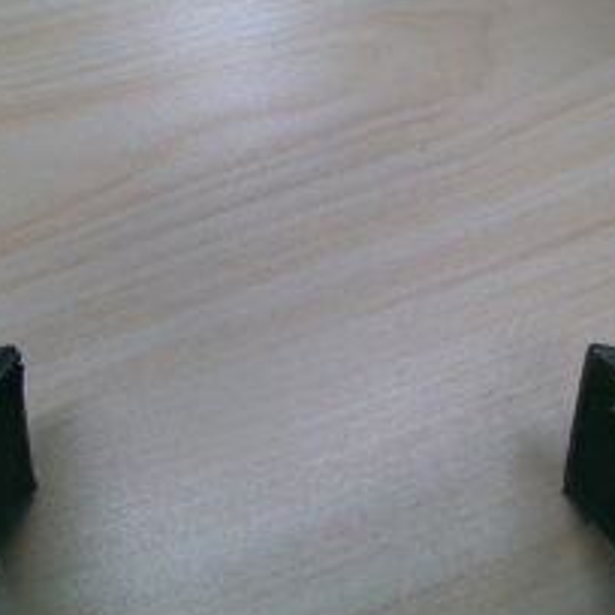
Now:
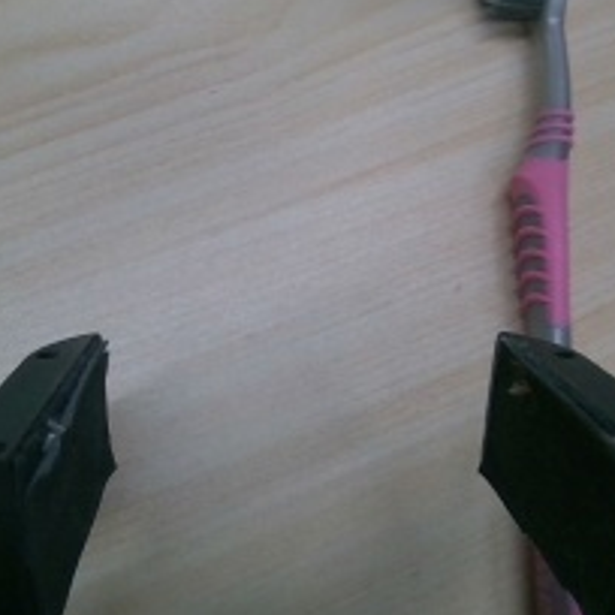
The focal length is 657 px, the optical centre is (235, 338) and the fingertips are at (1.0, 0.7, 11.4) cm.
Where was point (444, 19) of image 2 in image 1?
out of view
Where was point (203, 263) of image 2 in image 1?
[439, 322]
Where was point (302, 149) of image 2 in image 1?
[531, 200]
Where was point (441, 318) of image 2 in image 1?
out of view
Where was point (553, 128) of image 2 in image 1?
out of view
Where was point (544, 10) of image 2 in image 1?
out of view
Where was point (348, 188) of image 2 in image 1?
[590, 238]
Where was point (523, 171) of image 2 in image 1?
out of view
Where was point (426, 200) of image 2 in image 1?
out of view
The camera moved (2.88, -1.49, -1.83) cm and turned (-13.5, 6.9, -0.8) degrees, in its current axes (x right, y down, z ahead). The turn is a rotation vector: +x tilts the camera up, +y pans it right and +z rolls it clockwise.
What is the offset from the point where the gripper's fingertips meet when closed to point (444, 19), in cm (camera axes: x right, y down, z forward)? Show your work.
In image 1: out of view, so can't triangulate
Depth ~ 15.6 cm
Right of the camera = (x - centre x) * depth / focal length = (444 - 235) * 15.6 / 657 = 5.0 cm
Down from the camera = (y - centre y) * depth / focal length = (19 - 338) * 15.6 / 657 = -7.6 cm
From the fingertips = (right, down, depth) - fingertips = (5.0, -7.6, 15.6) - (1.0, 0.7, 11.4) = (4.0, -8.3, 4.2) cm
Between the fingers? no
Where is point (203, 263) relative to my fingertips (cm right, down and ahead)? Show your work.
In image 1: (439, 322)
Lens distortion: small
Without the rotation = (439, 322) rotated by (13.5, -6.9, 0.8) degrees = (361, 168)
Parallax in x = 361 - 203 = 158 px
Pixels from centre = 361 - 235 = 126 px
Depth = (focal length * move right - pixels from centre * move ahead) / parallax = (657 * 2.88 - 126 * (-1.83)) / 158 = (1892.16 - (-230.58)) / 158 = 2122.74 / 158 = 13.4 cm
Right of the camera = (x - centre x) * depth / focal length = (203 - 235) * 13.4 / 657 = -0.7 cm
Down from the camera = (y - centre y) * depth / focal length = (263 - 338) * 13.4 / 657 = -1.5 cm
From the fingertips = (right, down, depth) - fingertips = (-0.7, -1.5, 13.4) - (1.0, 0.7, 11.4) = (-1.7, -2.2, 2.0) cm
Between the fingers? no
